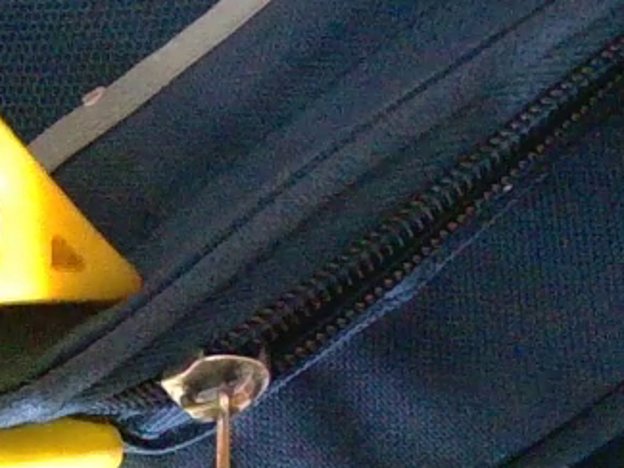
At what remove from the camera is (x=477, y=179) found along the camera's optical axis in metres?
0.097

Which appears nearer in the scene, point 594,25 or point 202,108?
point 594,25

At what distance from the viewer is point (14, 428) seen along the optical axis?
101 mm

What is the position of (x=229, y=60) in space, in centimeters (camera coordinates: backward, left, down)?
(-11.7, 1.3, -2.7)

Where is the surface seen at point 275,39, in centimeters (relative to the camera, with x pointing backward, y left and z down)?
(-11.7, 0.6, -3.0)

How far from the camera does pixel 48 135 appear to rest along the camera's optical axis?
4.83 inches

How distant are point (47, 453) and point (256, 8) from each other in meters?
0.074

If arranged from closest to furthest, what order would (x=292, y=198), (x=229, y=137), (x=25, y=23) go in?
(x=292, y=198) → (x=229, y=137) → (x=25, y=23)

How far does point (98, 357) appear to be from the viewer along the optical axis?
91 millimetres

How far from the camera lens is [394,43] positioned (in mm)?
109

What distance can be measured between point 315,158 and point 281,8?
35mm

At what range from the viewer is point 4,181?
8.8 centimetres

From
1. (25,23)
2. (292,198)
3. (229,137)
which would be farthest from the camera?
(25,23)

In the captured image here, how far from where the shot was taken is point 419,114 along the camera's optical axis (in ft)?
0.306

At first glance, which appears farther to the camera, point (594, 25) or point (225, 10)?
point (225, 10)

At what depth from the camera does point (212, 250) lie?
0.303ft

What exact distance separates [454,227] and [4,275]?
5.7cm

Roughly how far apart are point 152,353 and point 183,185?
0.096 ft

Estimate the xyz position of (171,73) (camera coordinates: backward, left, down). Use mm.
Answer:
(-118, 22, -25)

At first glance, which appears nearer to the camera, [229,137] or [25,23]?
[229,137]

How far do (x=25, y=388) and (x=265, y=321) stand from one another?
33 millimetres

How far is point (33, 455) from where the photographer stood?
97 mm

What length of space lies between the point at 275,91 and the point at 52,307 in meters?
0.047
